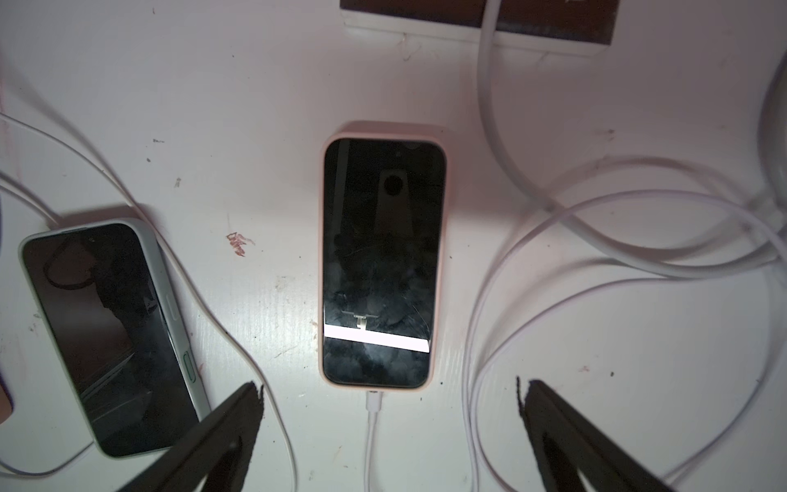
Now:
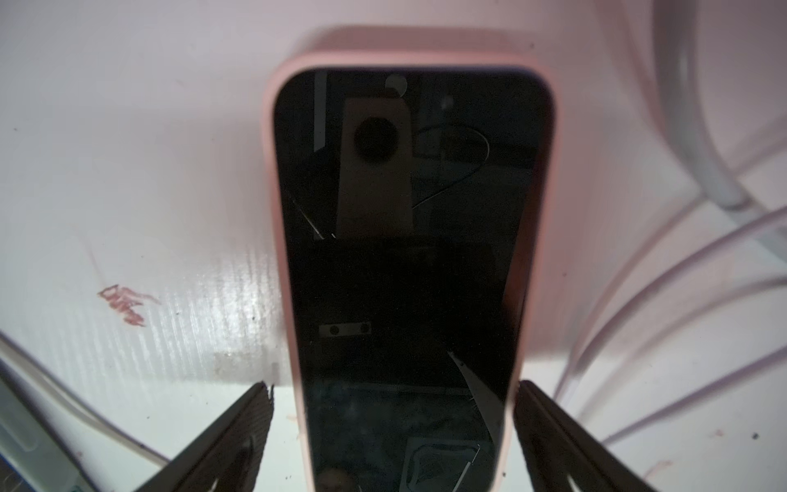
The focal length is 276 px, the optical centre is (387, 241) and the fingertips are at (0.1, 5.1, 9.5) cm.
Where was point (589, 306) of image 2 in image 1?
[484, 267]
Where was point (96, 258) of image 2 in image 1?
[230, 217]
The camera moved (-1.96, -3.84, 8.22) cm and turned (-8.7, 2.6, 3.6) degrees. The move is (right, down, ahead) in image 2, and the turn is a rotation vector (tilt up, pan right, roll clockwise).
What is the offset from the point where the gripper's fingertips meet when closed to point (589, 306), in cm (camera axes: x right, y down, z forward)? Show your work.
Match in image 1: (484, 267)
Lens distortion: small
With the camera's turn undone = (484, 267) rotated by (8.7, -2.6, -3.6) degrees = (470, 219)
Parallax in x = 470 − 589 = -119 px
Pixels from centre = 470 − 387 = 83 px
Depth = (focal length × move right − pixels from centre × move ahead) / parallax = (276 × (-1.96) − 83 × 8.22) / (-119) = (-540.96 − 682.26) / (-119) = -1223.22 / (-119) = 10.3 cm
Right of the camera = (x − centre x) × depth / focal length = (589 − 387) × 10.3 / 276 = 7.5 cm
Down from the camera = (y − centre y) × depth / focal length = (306 − 241) × 10.3 / 276 = 2.4 cm
From the fingertips = (right, down, depth) − fingertips = (7.5, 2.4, 10.3) − (0.1, 5.1, 9.5) = (7.4, -2.7, 0.8) cm
Between the fingers? no
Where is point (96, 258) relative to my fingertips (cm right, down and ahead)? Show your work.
Match in image 1: (230, 217)
Lens distortion: small
With the camera's turn undone = (230, 217) rotated by (8.7, -2.6, -3.6) degrees = (206, 184)
Parallax in x = 206 − 96 = 110 px
Pixels from centre = 206 − 387 = -181 px
Depth = (focal length × move right − pixels from centre × move ahead) / parallax = (276 × (-1.96) − (-181) × 8.22) / 110 = (-540.96 − (-1487.82)) / 110 = 946.86 / 110 = 8.6 cm
Right of the camera = (x − centre x) × depth / focal length = (96 − 387) × 8.6 / 276 = -9.1 cm
Down from the camera = (y − centre y) × depth / focal length = (258 − 241) × 8.6 / 276 = 0.5 cm
From the fingertips = (right, down, depth) − fingertips = (-9.1, 0.5, 8.6) − (0.1, 5.1, 9.5) = (-9.2, -4.6, -0.9) cm
Between the fingers? no
